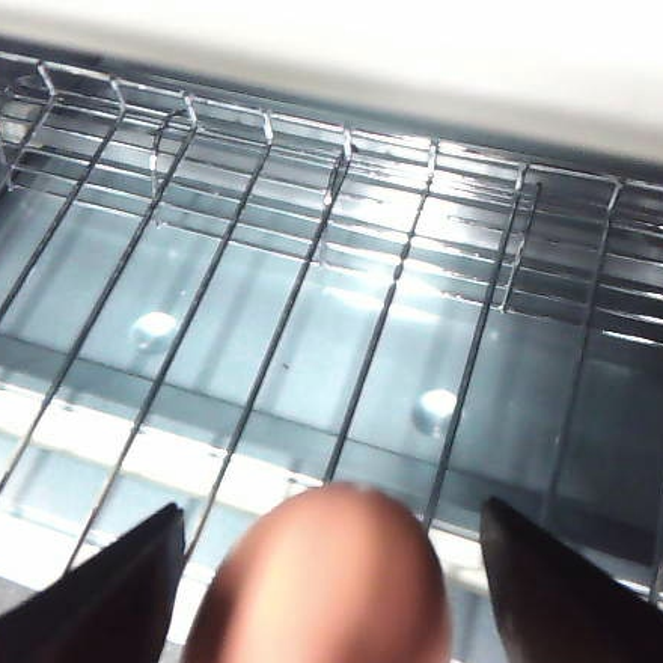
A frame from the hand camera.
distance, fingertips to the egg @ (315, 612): 3 centimeters
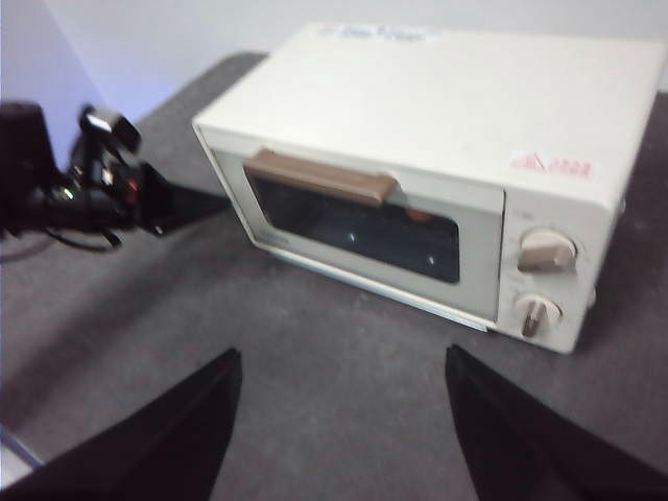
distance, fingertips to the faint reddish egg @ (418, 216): 27 centimeters
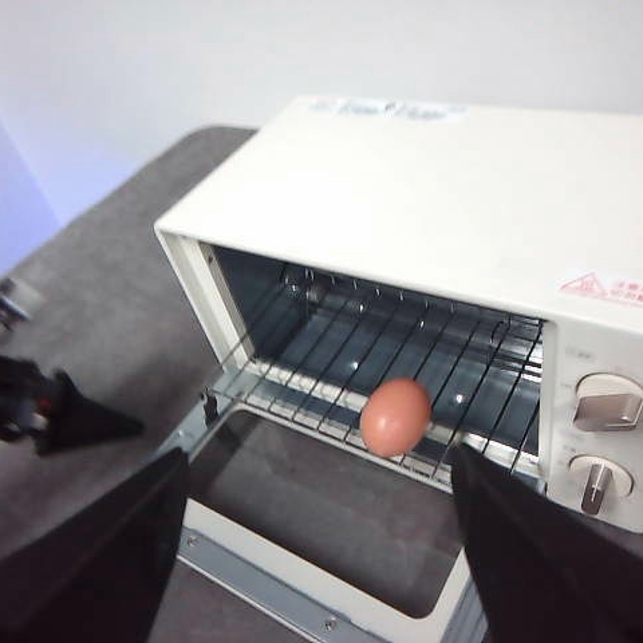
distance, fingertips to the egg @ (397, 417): 30 centimeters
